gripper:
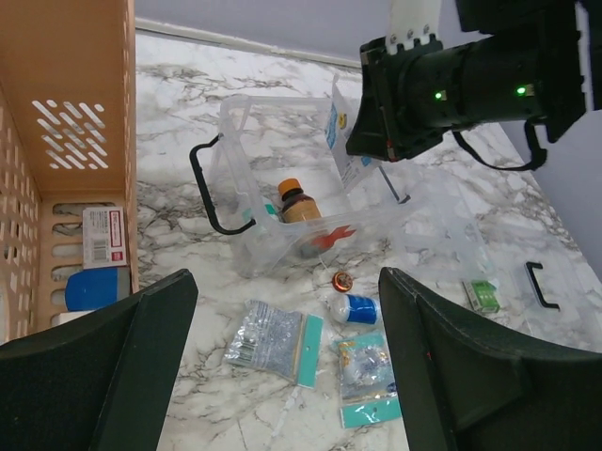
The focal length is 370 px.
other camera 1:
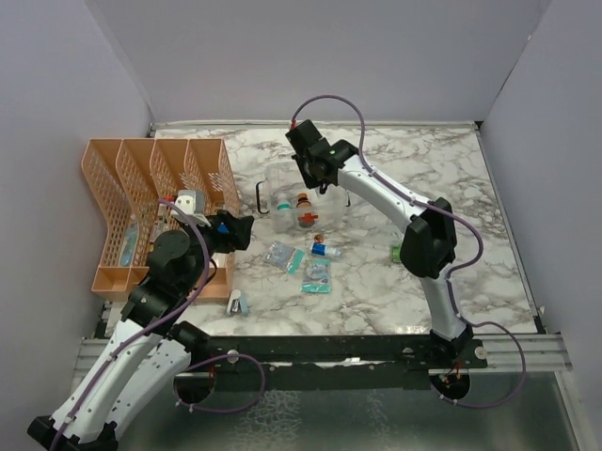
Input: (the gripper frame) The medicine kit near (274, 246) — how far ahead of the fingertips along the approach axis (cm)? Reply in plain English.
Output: The remaining forward travel before the fingers are even with the medicine kit near (274, 246) is 13.8 cm.
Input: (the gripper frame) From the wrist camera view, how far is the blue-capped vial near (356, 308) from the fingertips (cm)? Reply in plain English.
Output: The gap from the gripper tips to the blue-capped vial near (356, 308) is around 28.5 cm.
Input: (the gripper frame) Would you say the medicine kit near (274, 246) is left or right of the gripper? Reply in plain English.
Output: To reach the medicine kit near (274, 246), the hand has to go left.
